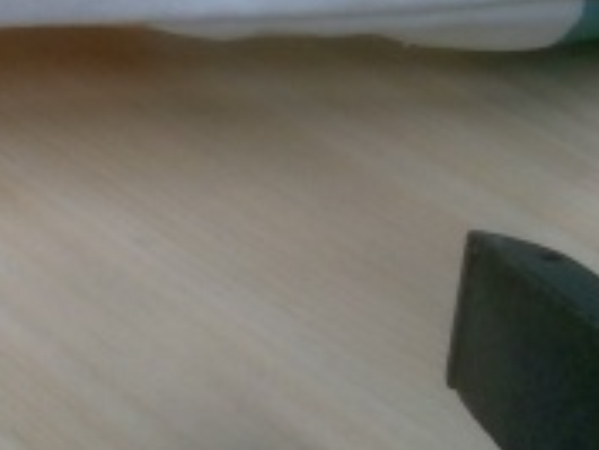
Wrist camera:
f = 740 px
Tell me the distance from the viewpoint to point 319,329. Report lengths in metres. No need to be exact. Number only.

0.15

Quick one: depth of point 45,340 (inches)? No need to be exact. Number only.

6

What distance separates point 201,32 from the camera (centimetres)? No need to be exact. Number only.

17

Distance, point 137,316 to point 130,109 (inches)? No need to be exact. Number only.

2

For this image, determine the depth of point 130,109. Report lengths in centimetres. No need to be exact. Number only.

18

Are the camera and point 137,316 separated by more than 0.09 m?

Yes.

